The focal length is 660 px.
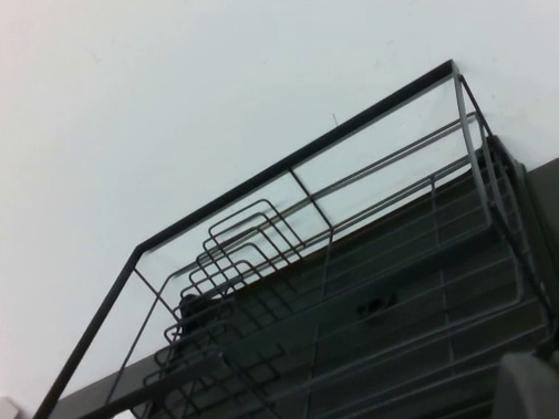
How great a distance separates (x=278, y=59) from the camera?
25.29 inches

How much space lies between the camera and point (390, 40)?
0.619 meters

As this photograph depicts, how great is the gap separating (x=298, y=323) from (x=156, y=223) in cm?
37.5

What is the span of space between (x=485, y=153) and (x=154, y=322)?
1.445 feet

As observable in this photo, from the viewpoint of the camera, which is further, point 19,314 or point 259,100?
point 19,314

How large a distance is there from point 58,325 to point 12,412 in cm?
18.4

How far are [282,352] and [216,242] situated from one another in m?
0.196

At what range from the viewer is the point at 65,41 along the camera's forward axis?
0.662m

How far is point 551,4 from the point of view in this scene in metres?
0.581

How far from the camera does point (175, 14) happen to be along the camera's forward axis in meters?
0.634

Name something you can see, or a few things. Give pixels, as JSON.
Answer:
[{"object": "rack", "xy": [344, 308]}]

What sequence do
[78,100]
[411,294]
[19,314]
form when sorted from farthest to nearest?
[19,314], [78,100], [411,294]

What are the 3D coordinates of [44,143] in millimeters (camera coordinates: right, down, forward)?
(-256, -72, 726)

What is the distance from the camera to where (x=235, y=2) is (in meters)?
0.620

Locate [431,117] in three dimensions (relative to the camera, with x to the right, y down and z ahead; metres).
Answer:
(0.147, -0.089, 0.651)

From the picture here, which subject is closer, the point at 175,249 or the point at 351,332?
the point at 351,332

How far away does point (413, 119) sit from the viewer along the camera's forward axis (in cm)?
65.4

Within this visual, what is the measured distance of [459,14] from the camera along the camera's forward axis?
1.960 ft
